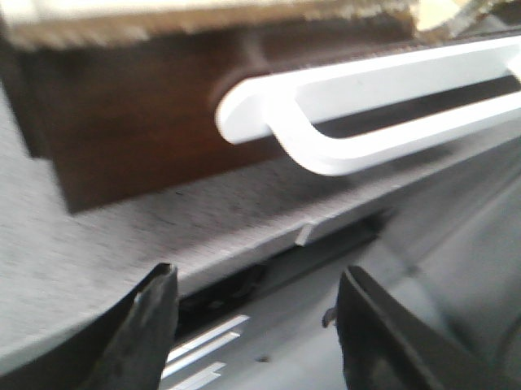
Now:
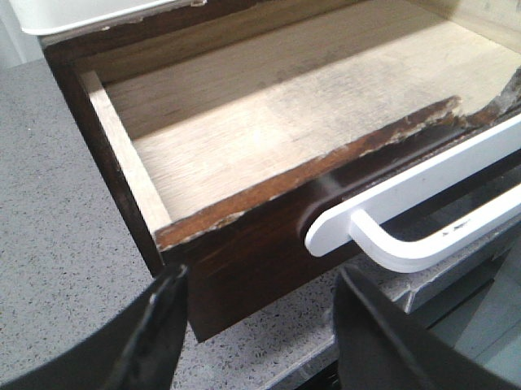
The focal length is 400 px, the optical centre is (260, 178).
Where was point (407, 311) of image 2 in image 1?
[303, 243]
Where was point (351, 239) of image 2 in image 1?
[272, 133]
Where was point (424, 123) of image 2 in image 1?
[380, 7]
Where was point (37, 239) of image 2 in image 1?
out of view
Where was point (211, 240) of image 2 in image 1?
[97, 64]
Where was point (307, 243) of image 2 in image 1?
[221, 120]
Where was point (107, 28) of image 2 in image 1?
out of view
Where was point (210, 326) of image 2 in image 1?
[83, 192]
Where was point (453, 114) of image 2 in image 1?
[411, 12]
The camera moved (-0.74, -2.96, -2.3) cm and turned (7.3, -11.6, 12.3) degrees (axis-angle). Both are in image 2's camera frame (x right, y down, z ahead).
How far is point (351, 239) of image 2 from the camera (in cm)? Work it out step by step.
Same point in image 1: (272, 133)
Lens distortion: small
Corrected for the turn = (272, 133) rotated by (-7.3, 11.6, -12.3) degrees = (349, 173)
Disparity in y = 173 − 239 = -66 px
Pixels from centre = 173 − 178 = -5 px
Depth = (focal length × move down − pixels from centre × move ahead) / disparity = (400 × (-2.96) − (-5) × (-2.3)) / (-66) = (-1184 − 11.5) / (-66) = -1195.5 / (-66) = 18.1 cm
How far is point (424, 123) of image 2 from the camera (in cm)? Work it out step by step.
Same point in image 1: (380, 7)
Lens distortion: small
Corrected for the turn = (380, 7) rotated by (-7.3, 11.6, -12.3) degrees = (430, 24)
Disparity in y = 24 − 123 = -99 px
Pixels from centre = 24 − 178 = -154 px
Depth = (focal length × move down − pixels from centre × move ahead) / disparity = (400 × (-2.96) − (-154) × (-2.3)) / (-99) = (-1184 − 354.2) / (-99) = -1538.2 / (-99) = 15.5 cm
